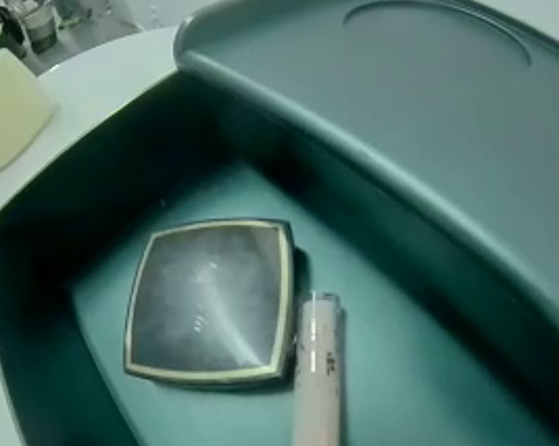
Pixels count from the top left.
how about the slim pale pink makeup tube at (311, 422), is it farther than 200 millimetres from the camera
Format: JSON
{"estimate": false}
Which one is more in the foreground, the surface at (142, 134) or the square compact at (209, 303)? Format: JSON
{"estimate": "square compact at (209, 303)"}
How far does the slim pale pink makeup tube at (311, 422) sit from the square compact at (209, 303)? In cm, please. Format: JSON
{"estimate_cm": 6}
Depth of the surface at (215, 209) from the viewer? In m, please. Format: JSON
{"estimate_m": 0.16}
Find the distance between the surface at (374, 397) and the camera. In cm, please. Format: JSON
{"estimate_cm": 10}
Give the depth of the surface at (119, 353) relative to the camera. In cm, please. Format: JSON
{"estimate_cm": 13}
